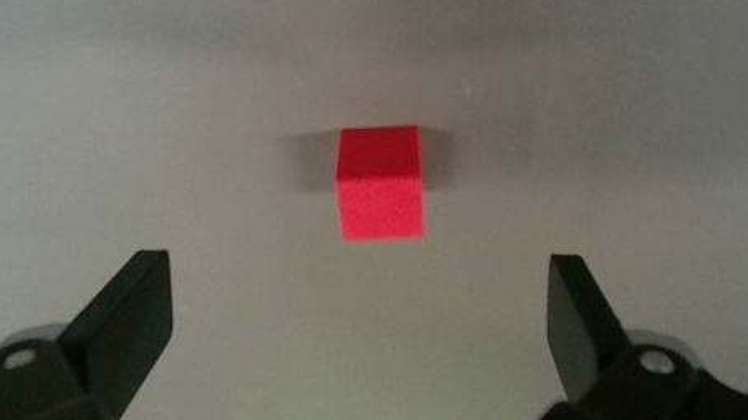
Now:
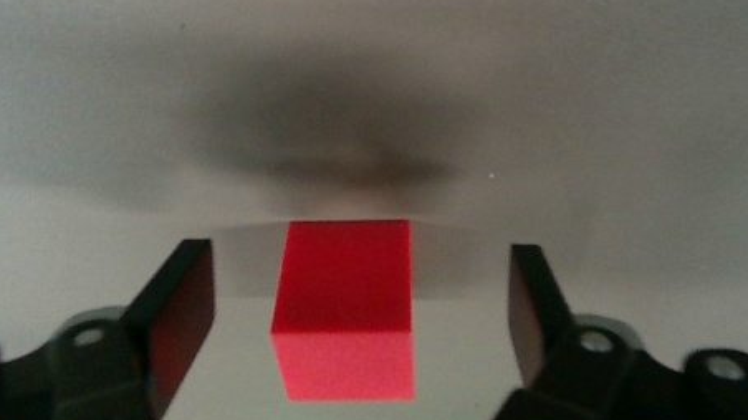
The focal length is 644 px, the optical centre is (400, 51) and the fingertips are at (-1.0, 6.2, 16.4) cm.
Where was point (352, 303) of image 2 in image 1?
[385, 163]
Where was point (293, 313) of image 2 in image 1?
[349, 167]
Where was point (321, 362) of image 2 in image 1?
[366, 202]
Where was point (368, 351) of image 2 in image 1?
[396, 194]
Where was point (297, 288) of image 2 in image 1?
[349, 156]
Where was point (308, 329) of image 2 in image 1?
[359, 177]
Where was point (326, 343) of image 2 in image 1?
[370, 188]
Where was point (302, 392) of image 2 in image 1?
[353, 228]
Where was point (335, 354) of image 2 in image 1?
[374, 195]
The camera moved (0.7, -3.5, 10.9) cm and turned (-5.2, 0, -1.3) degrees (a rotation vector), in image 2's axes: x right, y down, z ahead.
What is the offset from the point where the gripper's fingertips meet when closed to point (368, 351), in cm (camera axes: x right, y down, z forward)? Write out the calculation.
Match in image 1: (396, 194)
Lens distortion: small
Corrected for the turn = (396, 194) rotated by (5.2, 0, 1.3) degrees = (394, 134)
Shift in y = 134 - 351 = -217 px
Pixels from centre = 134 - 51 = 83 px
Depth = (focal length × move down - pixels from centre × move ahead) / shift = (644 × (-3.5) - 83 × 10.9) / (-217) = (-2254 - 904.7) / (-217) = -3158.7 / (-217) = 14.6 cm
Right of the camera = (x - centre x) × depth / focal length = (368 - 400) × 14.6 / 644 = -0.7 cm
Down from the camera = (y - centre y) × depth / focal length = (351 - 51) × 14.6 / 644 = 6.8 cm
From the fingertips = (right, down, depth) - fingertips = (-0.7, 6.8, 14.6) - (-1.0, 6.2, 16.4) = (0.3, 0.6, -1.8) cm
Between the fingers? yes
